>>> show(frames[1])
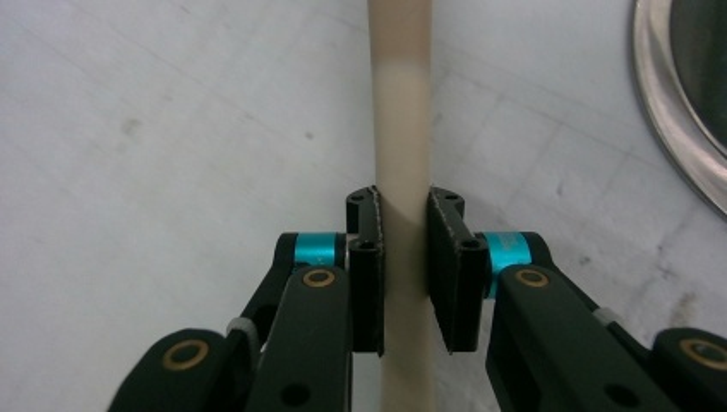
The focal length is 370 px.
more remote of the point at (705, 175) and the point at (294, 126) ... point at (294, 126)
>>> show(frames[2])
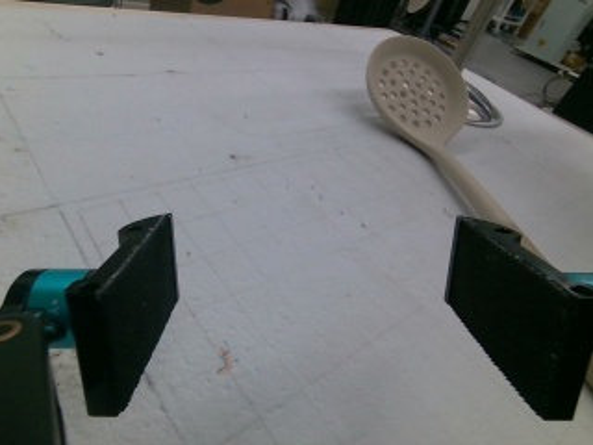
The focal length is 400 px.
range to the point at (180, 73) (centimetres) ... 33.2
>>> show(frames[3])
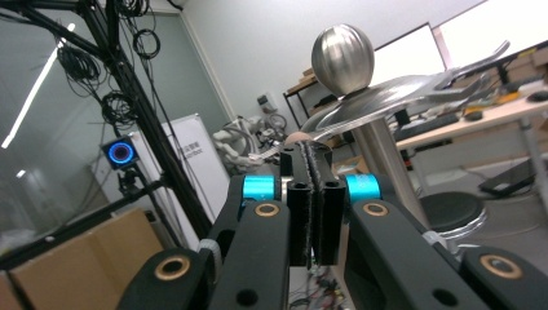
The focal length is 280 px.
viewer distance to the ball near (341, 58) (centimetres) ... 14.0
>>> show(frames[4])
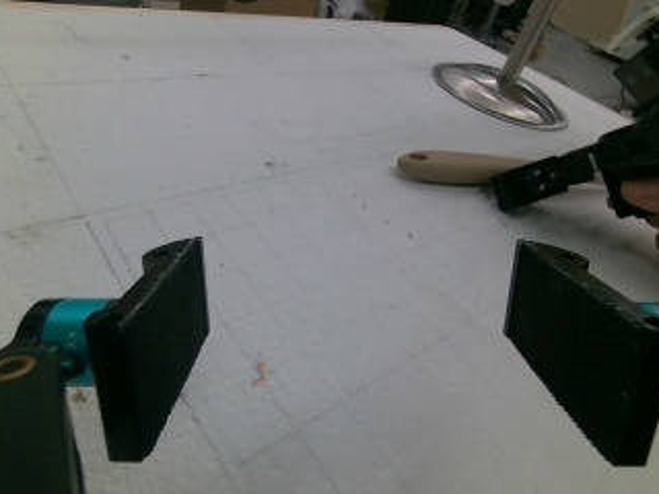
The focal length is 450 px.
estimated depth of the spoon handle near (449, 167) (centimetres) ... 29.8
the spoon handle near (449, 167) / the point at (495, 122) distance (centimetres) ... 17.8
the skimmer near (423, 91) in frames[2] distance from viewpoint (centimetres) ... 37.8
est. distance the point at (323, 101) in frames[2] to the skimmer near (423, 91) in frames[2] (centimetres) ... 9.3
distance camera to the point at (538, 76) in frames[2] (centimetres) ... 350.5
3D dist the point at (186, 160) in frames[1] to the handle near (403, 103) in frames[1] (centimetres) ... 9.7
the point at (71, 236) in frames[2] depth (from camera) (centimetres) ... 17.0
